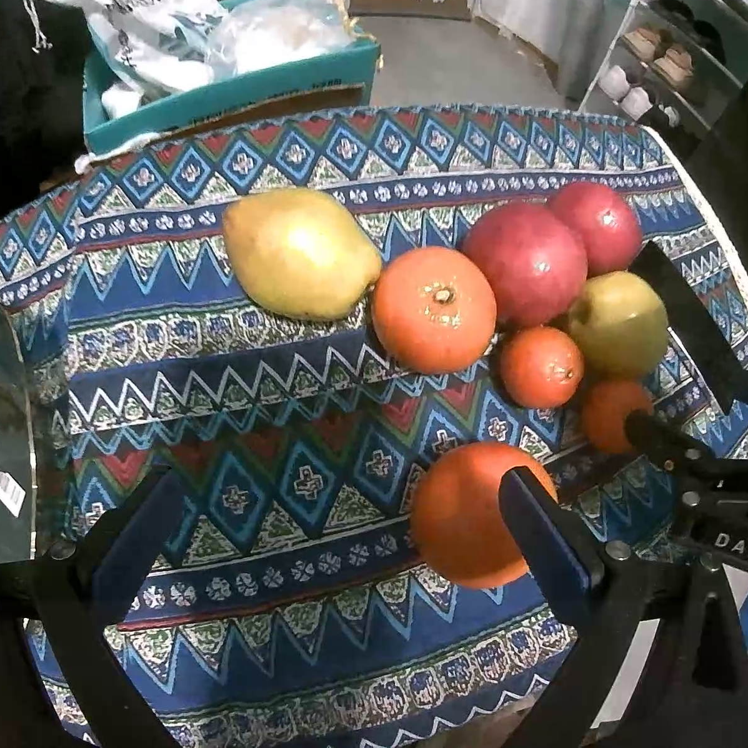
- Suppose a fan blew on the darker red apple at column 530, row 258 from the side that faces the centre of the picture. Which way would it get pushed, right or left?
- right
- Along the camera's left-right direction, which way would the large orange at column 461, row 537 have to move to get farther from the yellow pear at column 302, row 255: right or left?
- right
- If each object's y is its pixel distance from the top edge of the image, which is farther from zero, the large orange at column 461, row 537 or the yellow pear?
- the large orange
- Sliding the large orange at column 461, row 537 straight sideways in the image until it meets the yellow pear, which direction would it travel: left or right?
- left
- If the picture loses rows of pixels from its top, does the yellow pear outlast the large orange at column 461, row 537?
- no
